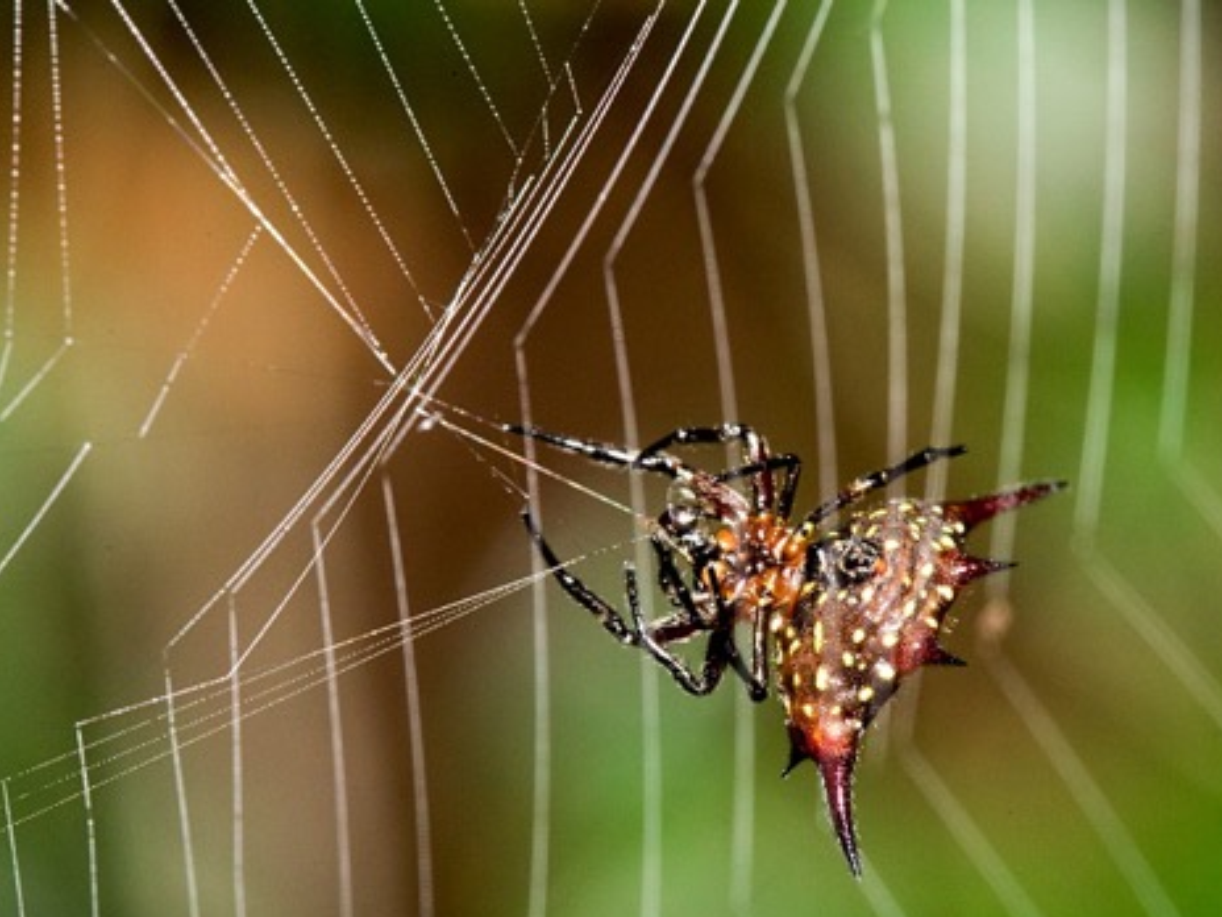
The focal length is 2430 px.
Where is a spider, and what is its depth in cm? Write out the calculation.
Pixel: (791, 586)
Opposite edges: (506, 428), (959, 660)
Size in pixels = sqrt((959 - 506)^2 + (660 - 428)^2) = 509 px
Real size: about 1.4 cm
Distance = focal length * real size / size in pixels = 2430 * 1.4 / 509 = 6.7 cm
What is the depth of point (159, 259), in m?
0.08
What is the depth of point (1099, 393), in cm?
8.2
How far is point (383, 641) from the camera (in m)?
0.09
